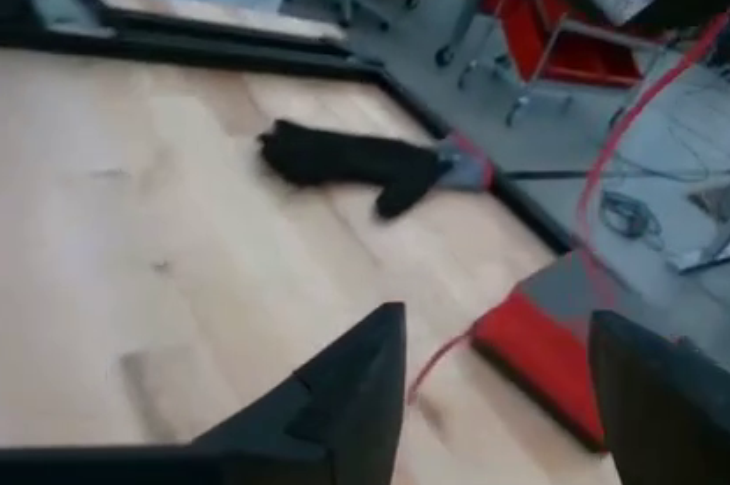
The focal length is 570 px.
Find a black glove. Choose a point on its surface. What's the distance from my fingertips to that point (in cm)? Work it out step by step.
Where the fingertips would meet: pixel (503, 329), depth: about 10.9 cm
Black glove: pixel (313, 157), depth: about 45.9 cm
Forward = object depth - fingertip depth = 45.9 - 10.9 = 35.0 cm
Right of the fingertips: about -11.9 cm
Down from the fingertips: about -7.9 cm
Distance = sqrt(forward^2 + right^2 + down^2) = sqrt(35.0^2 + (-11.9)^2 + (-7.9)^2) = 37.8 cm
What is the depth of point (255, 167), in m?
0.45
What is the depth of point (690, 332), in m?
2.04
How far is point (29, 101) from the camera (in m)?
0.40
